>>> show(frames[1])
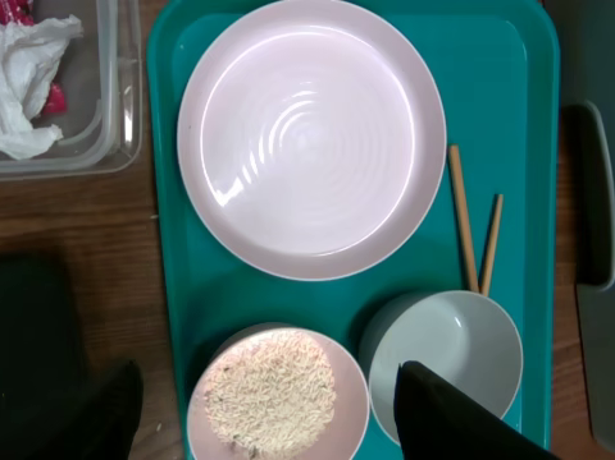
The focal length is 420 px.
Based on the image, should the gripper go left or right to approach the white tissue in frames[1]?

Left

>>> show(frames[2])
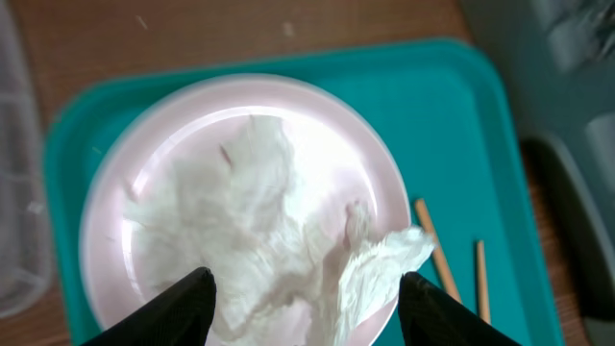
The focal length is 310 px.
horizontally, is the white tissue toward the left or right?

Left

